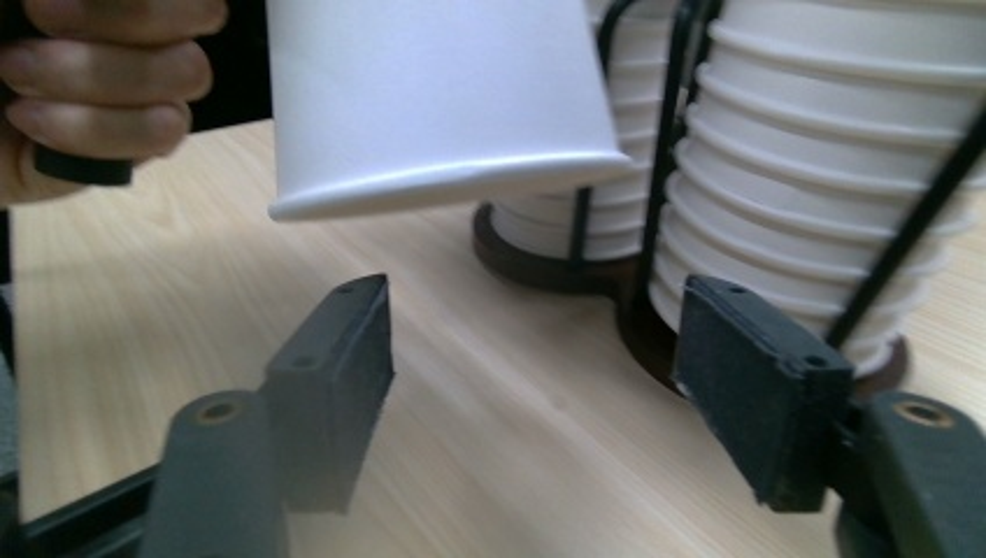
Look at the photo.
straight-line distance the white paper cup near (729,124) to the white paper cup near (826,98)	2.8 cm
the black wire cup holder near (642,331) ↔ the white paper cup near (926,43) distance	12.0 cm
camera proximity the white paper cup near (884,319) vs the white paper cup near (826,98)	the white paper cup near (826,98)
